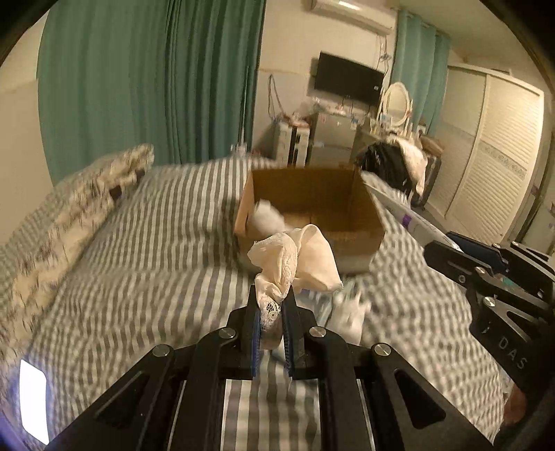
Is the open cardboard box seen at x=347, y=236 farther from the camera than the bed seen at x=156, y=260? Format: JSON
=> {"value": false}
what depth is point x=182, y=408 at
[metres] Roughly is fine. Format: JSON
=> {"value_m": 0.04}
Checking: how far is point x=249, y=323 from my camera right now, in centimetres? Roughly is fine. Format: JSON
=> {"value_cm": 8}
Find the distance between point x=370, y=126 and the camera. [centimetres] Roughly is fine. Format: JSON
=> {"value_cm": 177}
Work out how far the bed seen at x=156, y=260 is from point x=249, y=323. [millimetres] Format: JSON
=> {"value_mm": 343}
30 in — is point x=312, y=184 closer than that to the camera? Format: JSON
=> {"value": true}
